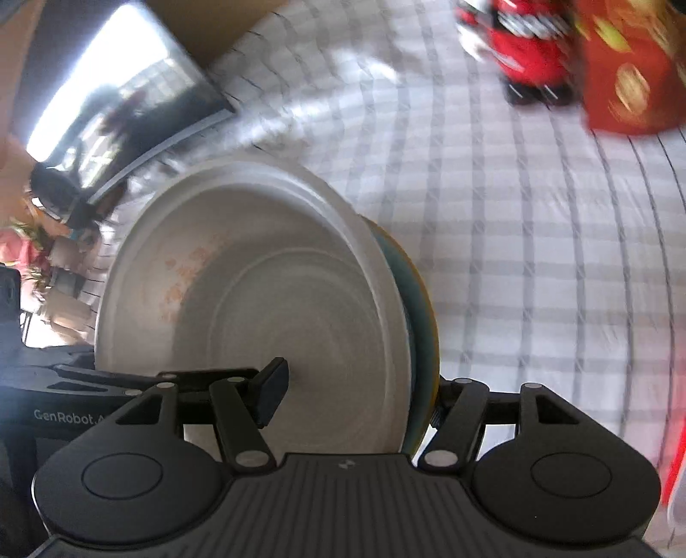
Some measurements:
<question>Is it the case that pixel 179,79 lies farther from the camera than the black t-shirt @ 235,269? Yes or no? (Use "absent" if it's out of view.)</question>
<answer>absent</answer>
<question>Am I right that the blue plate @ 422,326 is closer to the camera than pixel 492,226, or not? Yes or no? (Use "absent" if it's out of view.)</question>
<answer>Yes</answer>
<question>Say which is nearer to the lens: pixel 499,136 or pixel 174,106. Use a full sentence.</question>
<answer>Measured from the camera, the closer of pixel 499,136 and pixel 174,106 is pixel 499,136.</answer>
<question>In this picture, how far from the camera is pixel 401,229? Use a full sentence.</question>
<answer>Pixel 401,229 has a depth from the camera of 0.312 m.</answer>
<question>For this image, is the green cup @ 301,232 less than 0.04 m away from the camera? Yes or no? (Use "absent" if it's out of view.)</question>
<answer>absent</answer>
